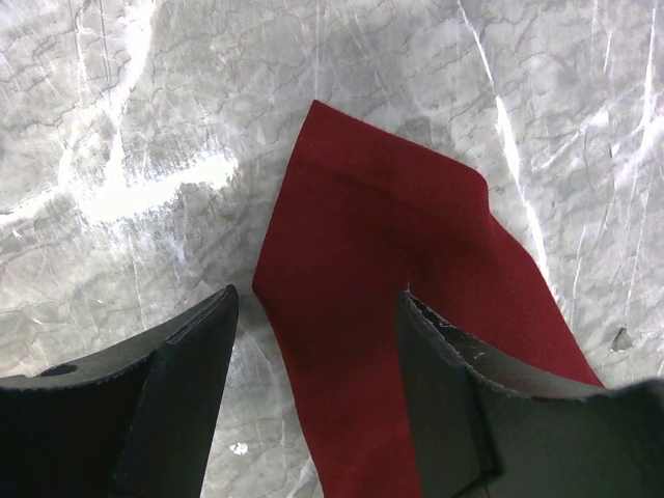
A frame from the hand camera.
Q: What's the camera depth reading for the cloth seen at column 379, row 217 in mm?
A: 155 millimeters
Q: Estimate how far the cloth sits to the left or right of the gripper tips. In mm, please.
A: Right: 24 millimeters
